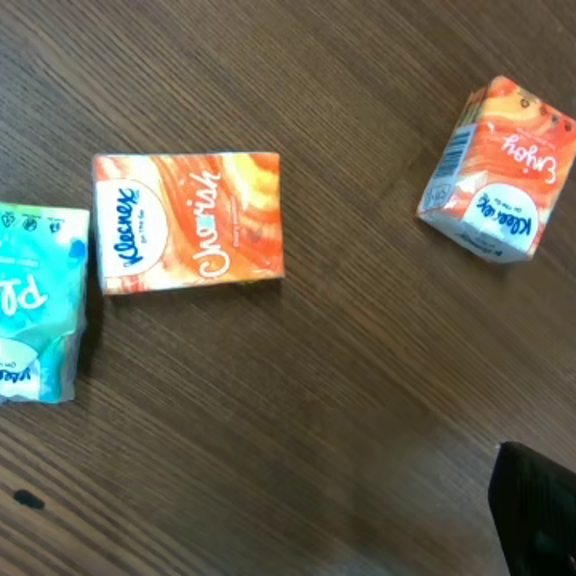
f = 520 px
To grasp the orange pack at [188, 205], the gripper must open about 4.9 cm.
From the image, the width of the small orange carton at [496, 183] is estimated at 5.6 cm.
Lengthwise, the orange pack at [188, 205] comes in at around 7.0 cm.
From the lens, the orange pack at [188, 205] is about 19.6 cm away.
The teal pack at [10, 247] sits 17.4 cm from the camera.
